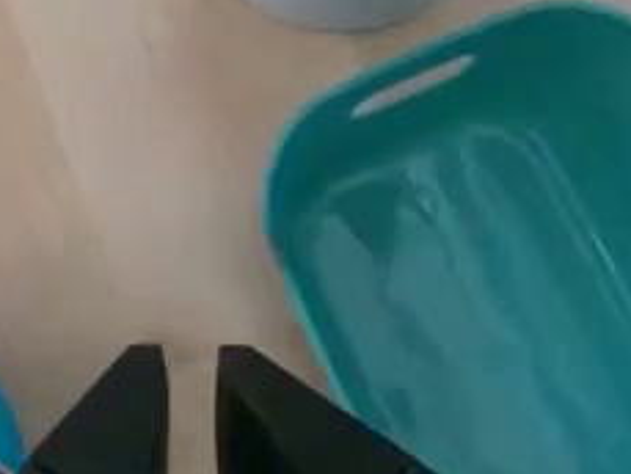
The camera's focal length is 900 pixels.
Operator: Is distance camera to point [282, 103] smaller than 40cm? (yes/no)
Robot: Yes
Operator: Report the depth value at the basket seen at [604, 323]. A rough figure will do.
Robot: ~28cm
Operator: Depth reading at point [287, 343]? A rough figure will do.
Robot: ~27cm
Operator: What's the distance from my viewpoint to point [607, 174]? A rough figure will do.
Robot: ~27cm
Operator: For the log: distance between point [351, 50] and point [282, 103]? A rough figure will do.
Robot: ~3cm
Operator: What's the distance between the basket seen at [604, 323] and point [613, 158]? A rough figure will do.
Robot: ~5cm
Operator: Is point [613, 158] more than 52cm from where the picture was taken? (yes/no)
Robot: No
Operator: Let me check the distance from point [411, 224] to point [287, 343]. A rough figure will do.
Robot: ~5cm
